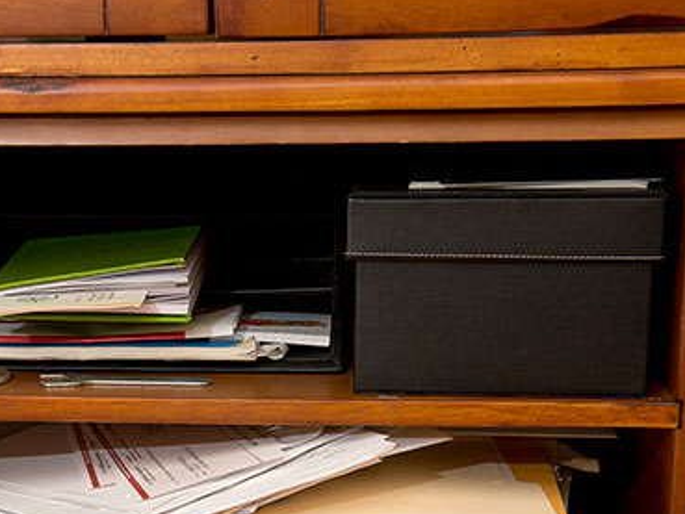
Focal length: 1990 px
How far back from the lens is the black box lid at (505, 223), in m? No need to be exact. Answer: 1.2
